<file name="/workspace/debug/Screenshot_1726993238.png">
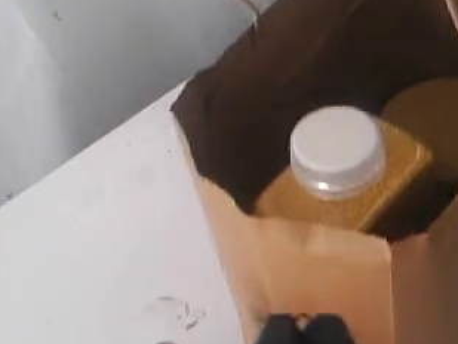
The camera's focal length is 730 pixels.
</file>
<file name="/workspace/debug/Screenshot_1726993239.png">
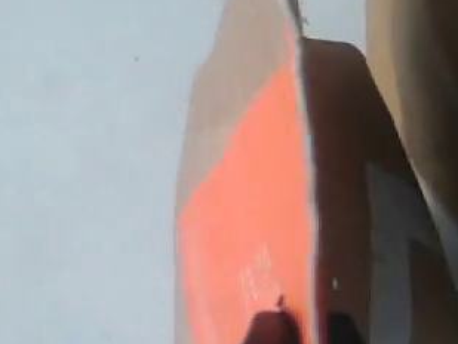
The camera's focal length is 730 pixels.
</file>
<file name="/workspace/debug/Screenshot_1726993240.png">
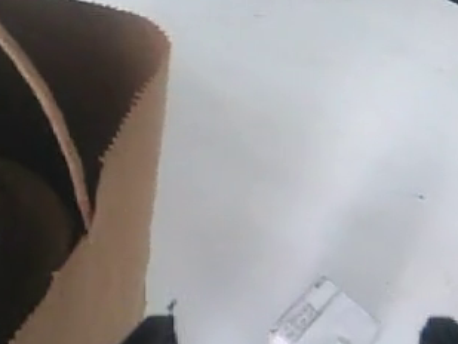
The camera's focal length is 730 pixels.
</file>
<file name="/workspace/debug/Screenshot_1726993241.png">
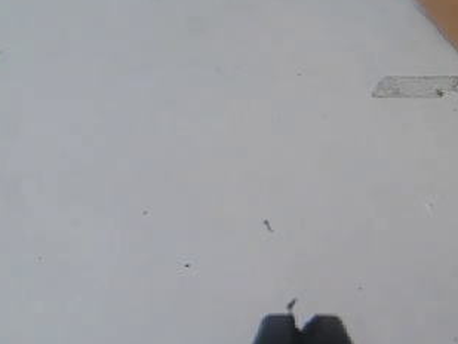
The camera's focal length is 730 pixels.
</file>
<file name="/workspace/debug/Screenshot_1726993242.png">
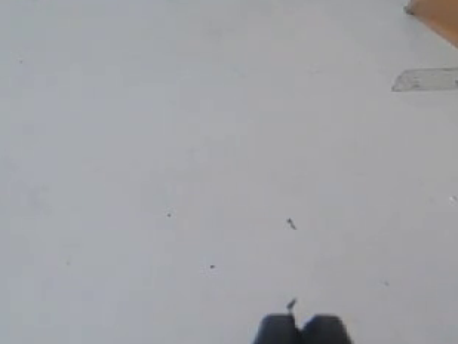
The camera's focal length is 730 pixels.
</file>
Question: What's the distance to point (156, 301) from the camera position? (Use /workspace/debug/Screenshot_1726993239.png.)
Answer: Close to 10.5 inches.

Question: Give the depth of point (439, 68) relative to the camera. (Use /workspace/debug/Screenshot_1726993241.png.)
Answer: Maybe 16.1 inches.

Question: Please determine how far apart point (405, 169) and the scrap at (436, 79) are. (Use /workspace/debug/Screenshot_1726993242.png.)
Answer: 3.1 inches or so.

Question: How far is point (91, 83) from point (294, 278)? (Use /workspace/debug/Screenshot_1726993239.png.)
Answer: About 9.1 inches.

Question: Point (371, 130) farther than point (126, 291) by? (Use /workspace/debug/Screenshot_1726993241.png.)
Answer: About 3.0 inches further away.

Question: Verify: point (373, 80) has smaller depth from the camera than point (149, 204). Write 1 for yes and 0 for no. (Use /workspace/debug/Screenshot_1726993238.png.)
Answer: 1

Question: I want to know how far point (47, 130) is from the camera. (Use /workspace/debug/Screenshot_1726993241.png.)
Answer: It's about 14.7 inches away.

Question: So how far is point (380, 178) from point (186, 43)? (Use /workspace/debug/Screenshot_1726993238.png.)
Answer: Around 22.6 inches.

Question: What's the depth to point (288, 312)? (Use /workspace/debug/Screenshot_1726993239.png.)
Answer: Close to 4.5 inches.

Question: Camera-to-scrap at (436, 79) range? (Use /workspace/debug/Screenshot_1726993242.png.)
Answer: Roughly 15.4 inches.

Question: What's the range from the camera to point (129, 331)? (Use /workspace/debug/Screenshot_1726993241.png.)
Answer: I'd estimate 10.9 inches.

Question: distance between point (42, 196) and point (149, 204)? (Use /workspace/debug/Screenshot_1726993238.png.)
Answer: Best guess: 4.7 inches.

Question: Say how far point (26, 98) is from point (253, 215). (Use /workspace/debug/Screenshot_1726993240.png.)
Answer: My estimate is 9.6 inches.

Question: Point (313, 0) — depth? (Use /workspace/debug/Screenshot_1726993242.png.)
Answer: It's 18.4 inches away.

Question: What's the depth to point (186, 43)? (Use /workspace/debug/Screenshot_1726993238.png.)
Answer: Roughly 33.6 inches from the viewpoint.

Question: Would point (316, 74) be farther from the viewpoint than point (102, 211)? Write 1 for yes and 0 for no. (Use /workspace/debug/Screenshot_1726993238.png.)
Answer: 0

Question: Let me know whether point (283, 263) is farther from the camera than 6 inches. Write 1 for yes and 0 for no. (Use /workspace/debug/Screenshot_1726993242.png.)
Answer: 1

